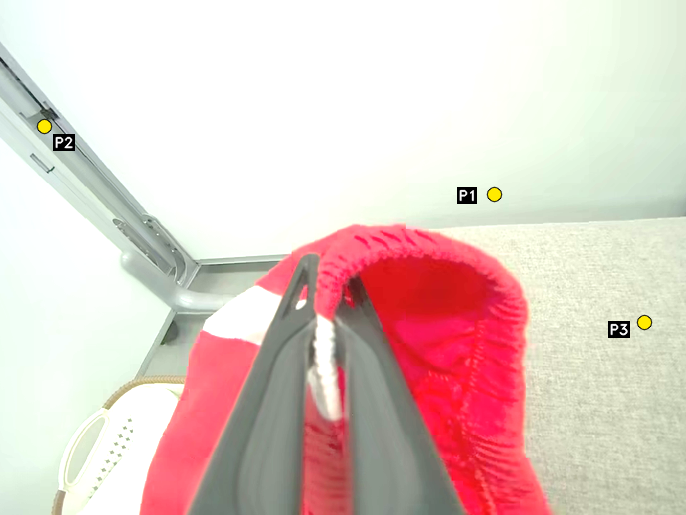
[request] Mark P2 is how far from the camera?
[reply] 485 millimeters
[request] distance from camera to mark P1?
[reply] 547 millimeters
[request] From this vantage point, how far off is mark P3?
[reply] 201 millimeters
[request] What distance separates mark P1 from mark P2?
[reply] 705 millimeters
